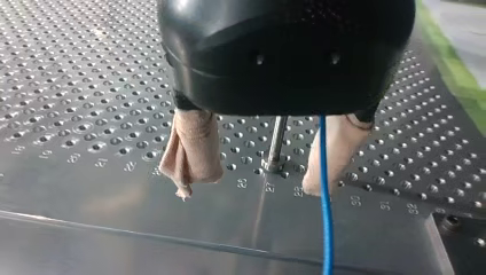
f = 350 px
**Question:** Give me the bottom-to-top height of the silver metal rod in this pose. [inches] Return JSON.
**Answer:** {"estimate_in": 1.7}

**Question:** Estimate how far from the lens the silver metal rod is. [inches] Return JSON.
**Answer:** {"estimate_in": 9.1}

